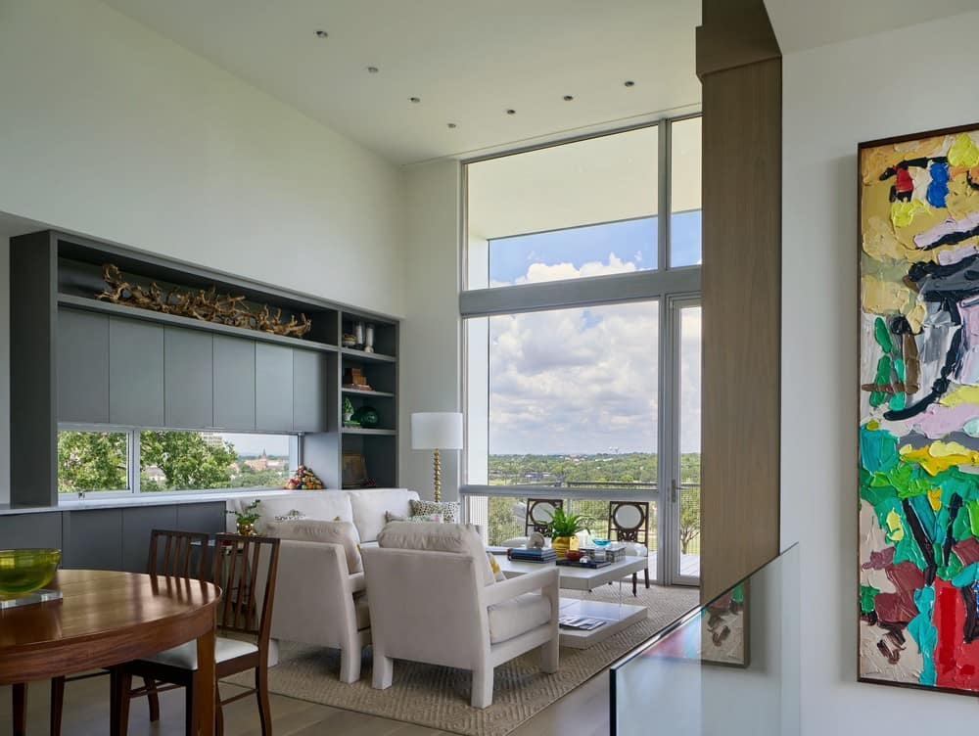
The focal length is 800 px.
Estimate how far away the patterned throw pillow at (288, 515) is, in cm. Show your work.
Endpoints: (275, 517), (305, 516)
Actual size ~ 21.7 cm
Apparent size = sqrt((305 - 275)**2 + (517 - 516)**2) = 30 px
Distance from the camera = focal length * actual size / apparent size = 800 * 21.7 / 30 = 578.7 cm
